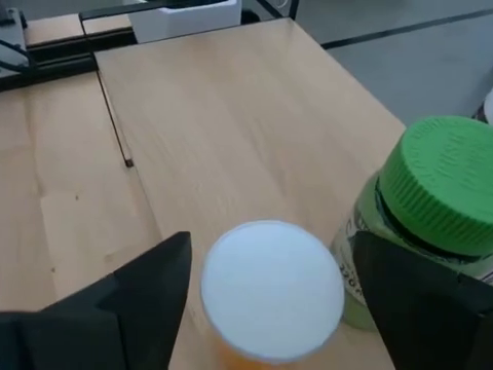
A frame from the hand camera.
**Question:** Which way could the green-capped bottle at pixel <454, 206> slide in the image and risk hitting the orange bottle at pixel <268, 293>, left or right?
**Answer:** left

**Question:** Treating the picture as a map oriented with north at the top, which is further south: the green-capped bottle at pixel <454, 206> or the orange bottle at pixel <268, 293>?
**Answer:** the orange bottle

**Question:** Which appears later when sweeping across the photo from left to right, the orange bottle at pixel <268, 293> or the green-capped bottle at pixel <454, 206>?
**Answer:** the green-capped bottle

